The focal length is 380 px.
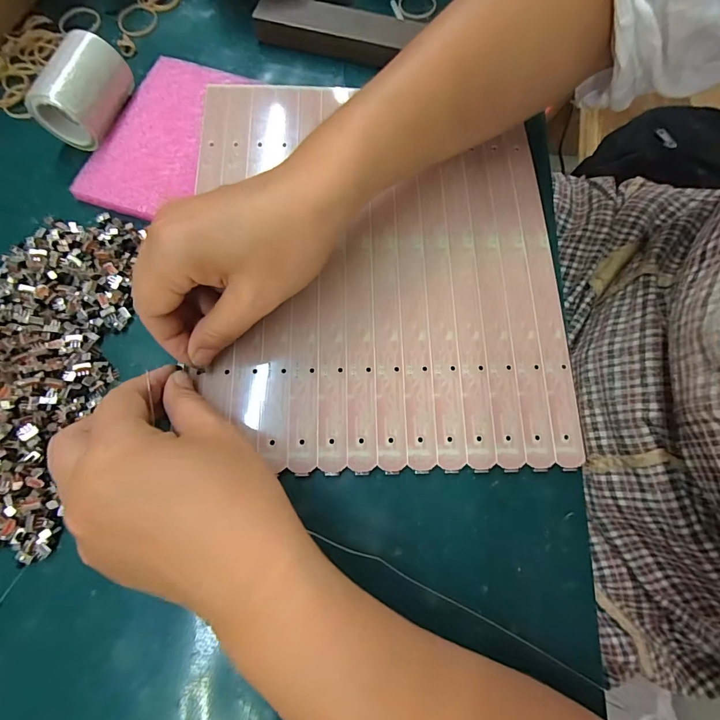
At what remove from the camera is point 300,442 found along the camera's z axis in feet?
0.733

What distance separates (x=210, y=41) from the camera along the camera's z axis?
0.327 m

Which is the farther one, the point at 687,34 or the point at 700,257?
the point at 700,257

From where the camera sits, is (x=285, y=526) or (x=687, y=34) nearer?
(x=285, y=526)

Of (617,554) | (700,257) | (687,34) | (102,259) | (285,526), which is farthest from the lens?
(617,554)

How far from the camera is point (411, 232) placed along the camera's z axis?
0.258m

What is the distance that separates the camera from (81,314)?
24.2cm

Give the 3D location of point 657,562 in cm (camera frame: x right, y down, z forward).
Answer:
(22.3, 15.2, 28.8)

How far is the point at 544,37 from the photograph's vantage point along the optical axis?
0.663 ft

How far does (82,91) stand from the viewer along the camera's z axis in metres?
0.261

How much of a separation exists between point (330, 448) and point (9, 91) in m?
0.381

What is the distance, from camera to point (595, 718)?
0.175 m

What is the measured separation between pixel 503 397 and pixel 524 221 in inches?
4.96

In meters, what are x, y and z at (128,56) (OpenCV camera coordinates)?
(-0.193, -0.254, 0.322)

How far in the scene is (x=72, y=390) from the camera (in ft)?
0.752

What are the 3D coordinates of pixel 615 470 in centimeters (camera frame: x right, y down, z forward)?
(19.0, 8.2, 28.6)

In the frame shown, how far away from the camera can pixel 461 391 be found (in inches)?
9.14

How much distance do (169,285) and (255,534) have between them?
0.389 ft

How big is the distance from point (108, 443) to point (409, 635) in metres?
0.148

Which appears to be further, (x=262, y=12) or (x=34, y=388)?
(x=262, y=12)

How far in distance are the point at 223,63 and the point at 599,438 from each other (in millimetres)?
431

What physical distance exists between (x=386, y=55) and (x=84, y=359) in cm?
31.3

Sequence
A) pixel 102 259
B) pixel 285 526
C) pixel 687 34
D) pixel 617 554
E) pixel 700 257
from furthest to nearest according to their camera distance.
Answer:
pixel 617 554
pixel 102 259
pixel 700 257
pixel 687 34
pixel 285 526
